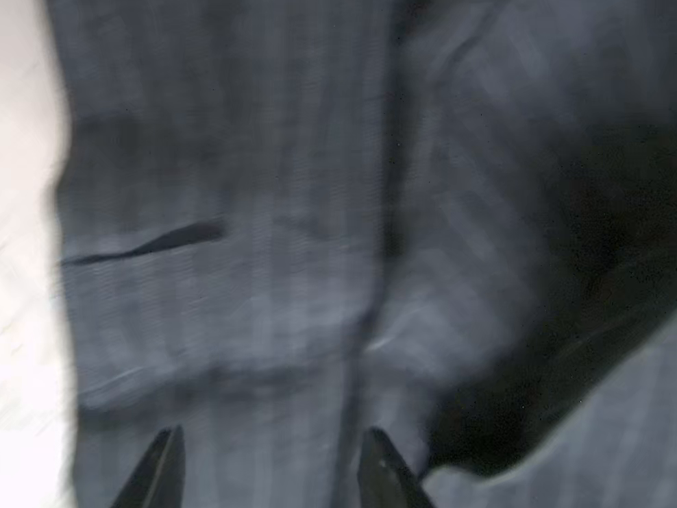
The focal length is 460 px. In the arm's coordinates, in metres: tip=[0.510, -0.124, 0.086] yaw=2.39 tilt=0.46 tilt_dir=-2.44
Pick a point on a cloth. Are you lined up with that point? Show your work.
Cloth: at (416, 179)
Spot straight below the gripper: (255, 350)
Error right in the picture ≈ 0.054 m
Error up in the picture ≈ 0.055 m
Picture right, in the arm's axes = (cos(yaw), sin(yaw)) = (cos(2.39), sin(2.39)) = (-0.731, 0.683)
Picture up, in the arm's axes = (-sin(yaw), cos(yaw)) = (-0.683, -0.731)
Move = error right · picture right + error up · picture up = 0.054 · (-0.731, 0.683) + 0.055 · (-0.683, -0.731) = (-0.077, -0.003) m
New position = tip + move = (0.510, -0.124) + (-0.077, -0.003) = (0.433, -0.127) m
Distance to move = √((-0.077)² + (-0.003)²) = 0.077 m
Lined up (within 0.02 m)? 0.077 ≥ 0.02, so no
